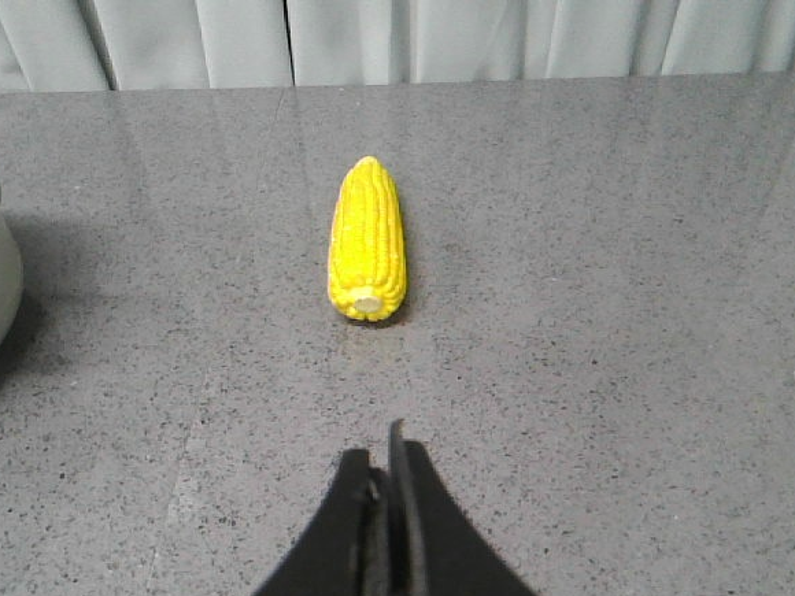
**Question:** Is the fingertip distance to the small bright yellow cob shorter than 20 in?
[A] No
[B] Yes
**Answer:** B

